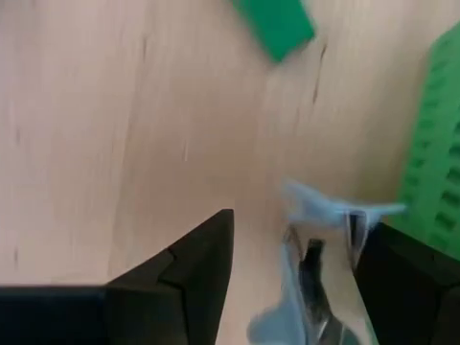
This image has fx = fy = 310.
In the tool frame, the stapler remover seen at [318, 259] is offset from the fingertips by 12 mm to the right, 23 mm down and 13 mm forward.
